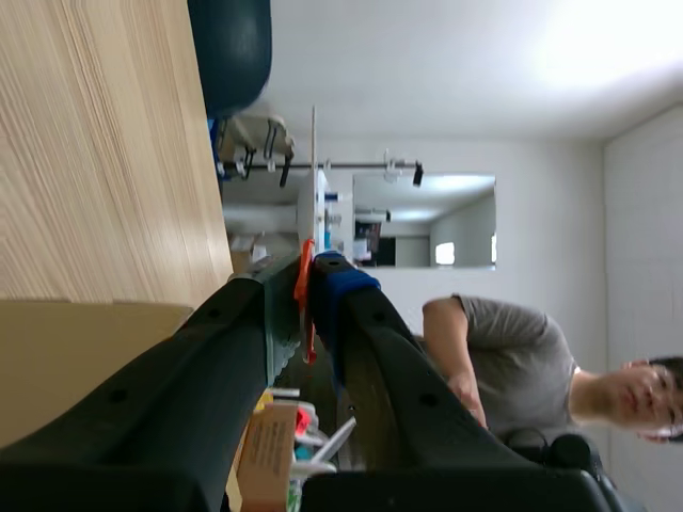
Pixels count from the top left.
[INFO] camera range to the person at (512,353): 37.7 inches.
[INFO] camera range to point (666,143): 79.8 inches.
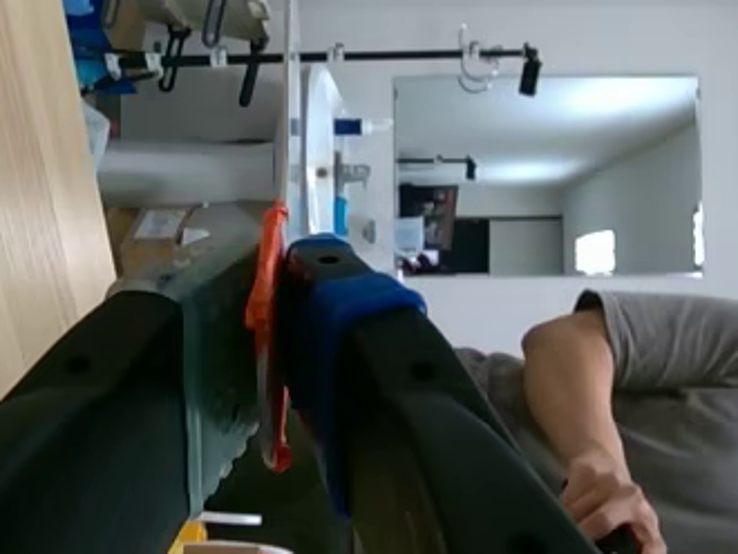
[INFO] camera range to the person at (703,423): 37.5 inches.
[INFO] camera range to point (410,421): 3.2 inches.
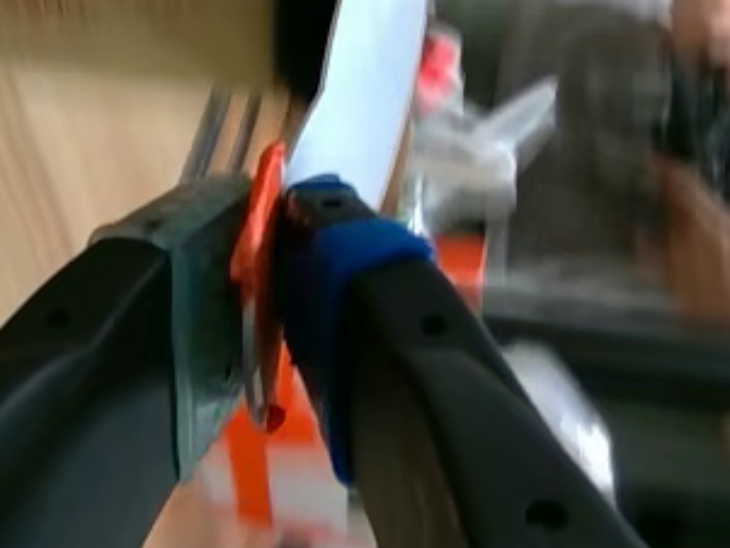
[INFO] camera range to the orange handle at (260,248): 4.0 inches.
[INFO] camera range to point (35,318): 3.1 inches.
